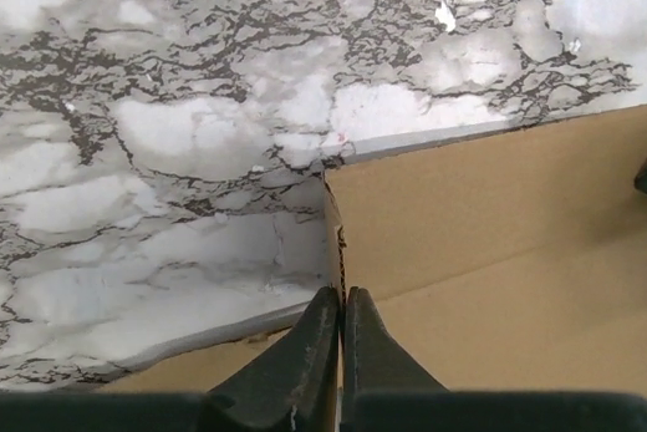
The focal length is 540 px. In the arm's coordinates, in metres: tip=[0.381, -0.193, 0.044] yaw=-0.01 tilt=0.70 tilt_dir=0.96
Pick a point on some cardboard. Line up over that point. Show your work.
Cardboard: at (510, 212)
Spot straight below the gripper: (310, 265)
Error right in the picture: about 0.078 m
Error up in the picture: about 0.009 m
Picture right, in the arm's axes = (cos(yaw), sin(yaw)) = (cos(-0.01), sin(-0.01)) = (1.000, -0.010)
Picture up, in the arm's axes = (-sin(yaw), cos(yaw)) = (0.010, 1.000)
Move = error right * picture right + error up * picture up = 0.078 * (1.000, -0.010) + 0.009 * (0.010, 1.000) = (0.078, 0.008) m
Goal = tip + move = (0.381, -0.193) + (0.078, 0.008) = (0.459, -0.185) m
Distance to move = sqrt(0.078^2 + 0.008^2) = 0.078 m
Lined up to begin with (within 0.02 m)? 0.078 >= 0.02, so no
